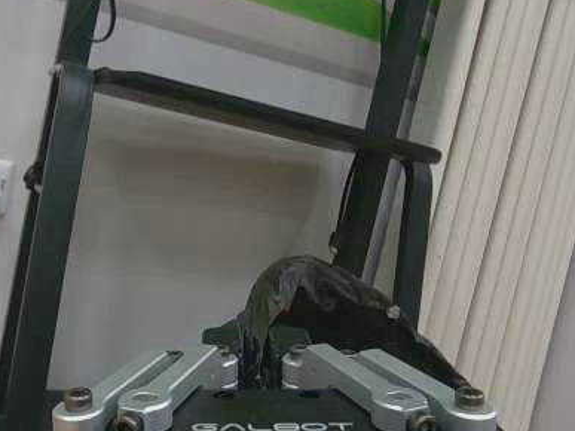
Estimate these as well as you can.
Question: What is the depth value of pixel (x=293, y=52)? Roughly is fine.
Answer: Close to 41 in.

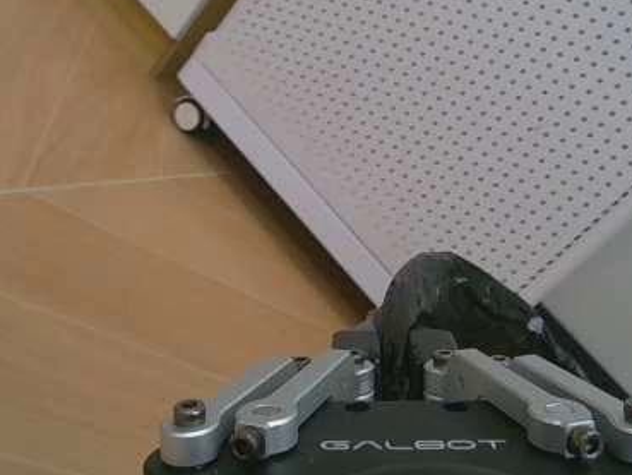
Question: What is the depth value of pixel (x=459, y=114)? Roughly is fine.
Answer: Close to 30 in.

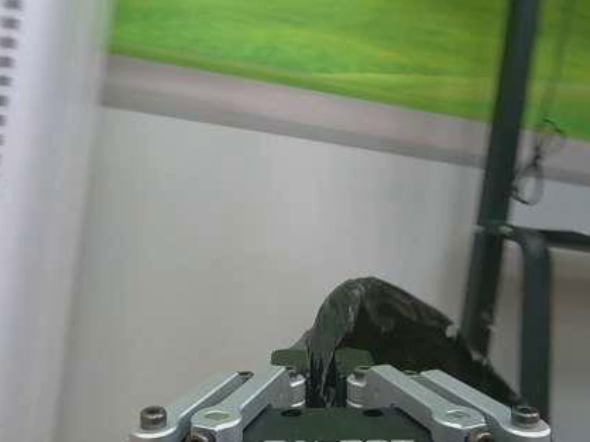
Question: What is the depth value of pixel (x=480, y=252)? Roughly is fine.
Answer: Close to 35 in.

